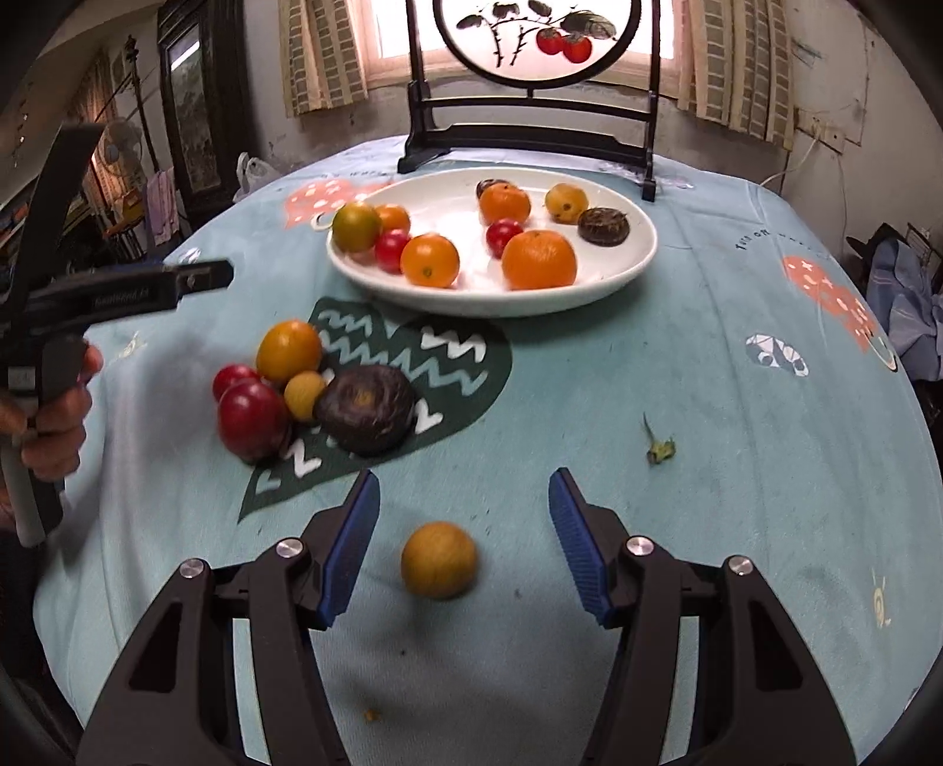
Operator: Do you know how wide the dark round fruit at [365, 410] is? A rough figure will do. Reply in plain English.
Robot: About 5 centimetres across.
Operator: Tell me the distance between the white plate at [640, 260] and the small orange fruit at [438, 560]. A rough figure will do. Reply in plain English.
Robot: That's roughly 21 centimetres.
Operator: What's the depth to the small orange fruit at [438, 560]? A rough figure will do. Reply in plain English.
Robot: It's roughly 11 centimetres from the lens.
